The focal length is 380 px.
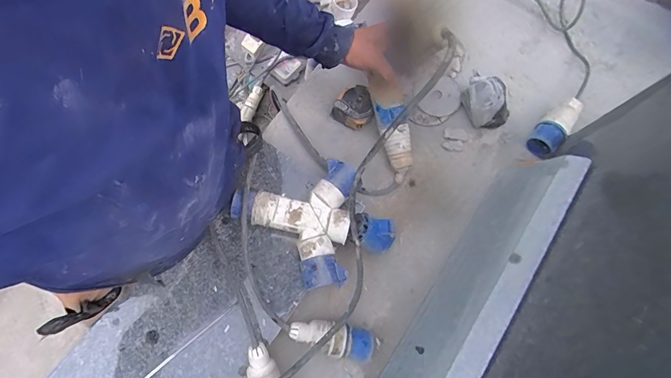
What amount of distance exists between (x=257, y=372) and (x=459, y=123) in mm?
526

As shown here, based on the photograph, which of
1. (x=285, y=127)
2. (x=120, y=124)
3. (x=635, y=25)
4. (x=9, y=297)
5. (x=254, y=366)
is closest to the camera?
(x=120, y=124)

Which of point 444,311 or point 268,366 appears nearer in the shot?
point 268,366

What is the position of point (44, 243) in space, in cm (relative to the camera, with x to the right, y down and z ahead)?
(-22.0, 4.1, 27.1)

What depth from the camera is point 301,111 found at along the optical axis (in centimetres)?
67.8

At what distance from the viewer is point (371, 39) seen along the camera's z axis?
57.1 centimetres

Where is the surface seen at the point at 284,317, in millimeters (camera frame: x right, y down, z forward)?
(-75, 184, 548)

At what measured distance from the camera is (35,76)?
0.173m

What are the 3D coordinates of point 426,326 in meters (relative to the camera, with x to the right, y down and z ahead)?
(0.124, 0.192, 0.552)

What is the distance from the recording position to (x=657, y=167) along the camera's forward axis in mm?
588

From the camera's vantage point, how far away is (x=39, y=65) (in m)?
0.173

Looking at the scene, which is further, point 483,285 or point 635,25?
point 635,25

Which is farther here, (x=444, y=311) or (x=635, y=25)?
(x=635, y=25)

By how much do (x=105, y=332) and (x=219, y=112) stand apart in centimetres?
38.7

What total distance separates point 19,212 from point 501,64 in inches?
31.04

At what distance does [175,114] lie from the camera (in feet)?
0.984

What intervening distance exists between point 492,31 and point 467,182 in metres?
0.328

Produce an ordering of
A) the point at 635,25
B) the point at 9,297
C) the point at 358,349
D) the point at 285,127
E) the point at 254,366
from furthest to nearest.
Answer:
the point at 9,297 → the point at 635,25 → the point at 285,127 → the point at 358,349 → the point at 254,366

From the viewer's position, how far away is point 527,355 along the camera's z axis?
0.397 metres

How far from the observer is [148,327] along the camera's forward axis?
52.7 centimetres

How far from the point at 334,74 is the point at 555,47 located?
44.2 cm

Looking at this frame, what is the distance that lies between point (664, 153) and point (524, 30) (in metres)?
0.326

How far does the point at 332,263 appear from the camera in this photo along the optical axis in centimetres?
54.0
